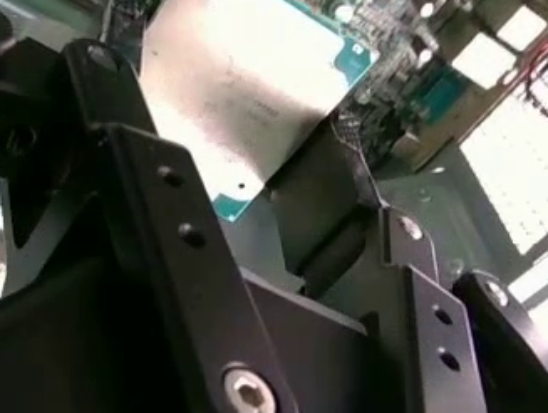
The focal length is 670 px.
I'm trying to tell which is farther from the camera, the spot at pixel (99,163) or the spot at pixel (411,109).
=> The spot at pixel (411,109)
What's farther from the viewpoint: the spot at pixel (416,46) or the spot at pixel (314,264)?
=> The spot at pixel (416,46)
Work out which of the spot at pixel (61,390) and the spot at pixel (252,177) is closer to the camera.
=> The spot at pixel (61,390)
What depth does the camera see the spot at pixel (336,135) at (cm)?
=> 15.5cm
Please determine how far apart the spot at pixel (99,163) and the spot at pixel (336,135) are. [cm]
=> 7.5cm
